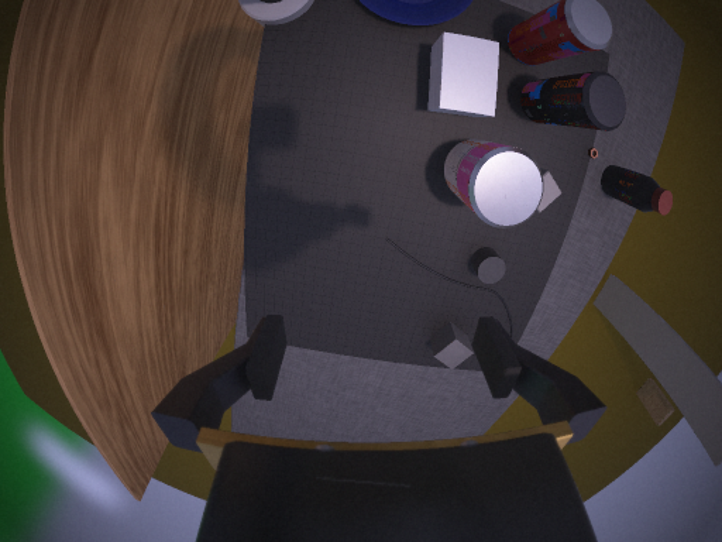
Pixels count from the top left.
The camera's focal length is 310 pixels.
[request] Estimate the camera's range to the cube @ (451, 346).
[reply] 41 cm
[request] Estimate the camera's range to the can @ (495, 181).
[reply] 24 cm
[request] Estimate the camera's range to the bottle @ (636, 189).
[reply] 26 cm
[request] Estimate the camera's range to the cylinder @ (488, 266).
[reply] 36 cm
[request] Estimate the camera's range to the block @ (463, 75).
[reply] 24 cm
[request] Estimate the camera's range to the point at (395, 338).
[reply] 45 cm
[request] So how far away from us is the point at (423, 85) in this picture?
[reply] 30 cm
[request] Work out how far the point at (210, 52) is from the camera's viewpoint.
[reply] 49 cm
